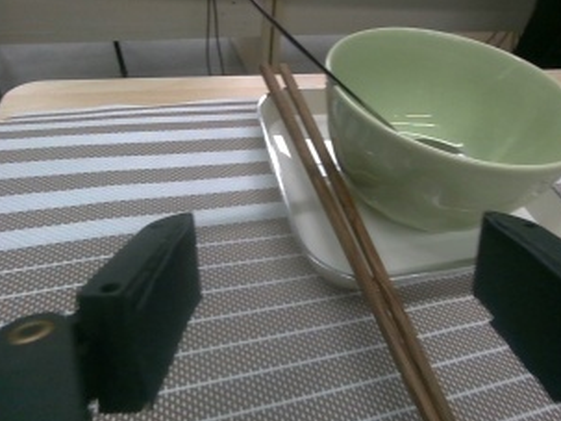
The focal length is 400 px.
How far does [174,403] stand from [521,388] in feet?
0.44

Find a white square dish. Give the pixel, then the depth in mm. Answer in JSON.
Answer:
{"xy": [423, 255], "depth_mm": 190}

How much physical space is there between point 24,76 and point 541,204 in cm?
168.9

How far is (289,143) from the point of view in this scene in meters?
0.24

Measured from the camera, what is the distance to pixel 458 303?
7.09 inches

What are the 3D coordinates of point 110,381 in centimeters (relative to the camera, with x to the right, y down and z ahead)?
(-2.9, 2.9, 6.9)

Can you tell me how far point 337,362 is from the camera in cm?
15.7

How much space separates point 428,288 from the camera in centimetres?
18.5

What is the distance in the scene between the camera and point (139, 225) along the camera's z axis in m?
0.20

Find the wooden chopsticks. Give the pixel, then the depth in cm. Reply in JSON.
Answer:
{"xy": [350, 230], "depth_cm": 17.9}

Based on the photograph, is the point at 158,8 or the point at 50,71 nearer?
the point at 158,8

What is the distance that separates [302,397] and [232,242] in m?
0.08

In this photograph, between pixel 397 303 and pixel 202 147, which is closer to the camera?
pixel 397 303

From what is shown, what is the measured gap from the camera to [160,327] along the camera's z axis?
0.08 m

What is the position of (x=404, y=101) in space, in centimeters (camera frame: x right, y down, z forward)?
(7.3, -6.4, 23.2)

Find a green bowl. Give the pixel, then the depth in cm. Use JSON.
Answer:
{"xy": [461, 119], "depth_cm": 23.3}

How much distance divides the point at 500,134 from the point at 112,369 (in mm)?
225

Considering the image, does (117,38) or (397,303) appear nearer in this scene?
(397,303)

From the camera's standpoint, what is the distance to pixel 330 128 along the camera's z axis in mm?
192

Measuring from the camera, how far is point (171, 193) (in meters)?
0.21
